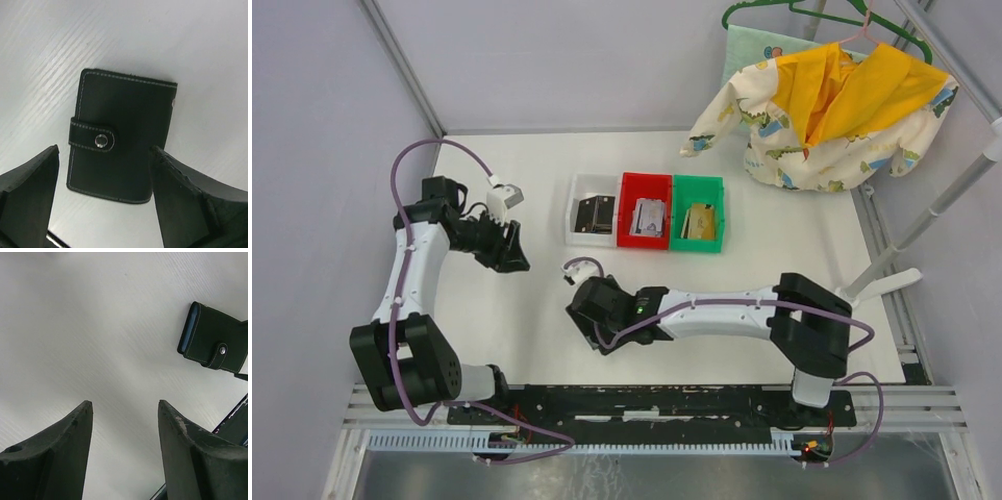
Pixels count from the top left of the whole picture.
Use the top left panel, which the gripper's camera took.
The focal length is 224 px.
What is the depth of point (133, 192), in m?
0.187
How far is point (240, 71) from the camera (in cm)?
18.1
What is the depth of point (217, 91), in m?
0.185
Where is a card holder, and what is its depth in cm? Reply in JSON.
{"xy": [120, 137], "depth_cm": 17.6}
